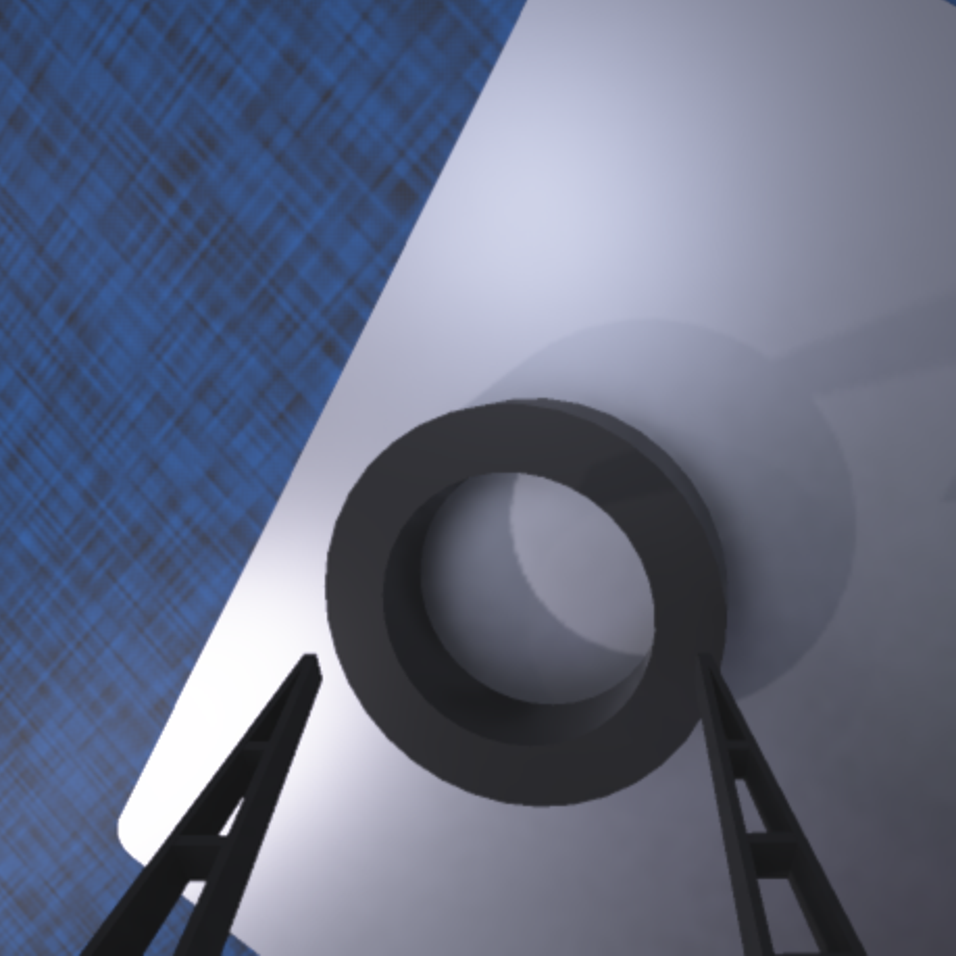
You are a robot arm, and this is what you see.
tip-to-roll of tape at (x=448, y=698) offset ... 0.9 in left, 1.7 in down, 1.1 in forward
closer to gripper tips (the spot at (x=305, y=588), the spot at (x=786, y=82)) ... the spot at (x=305, y=588)
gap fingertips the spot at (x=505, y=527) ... 2.3 in
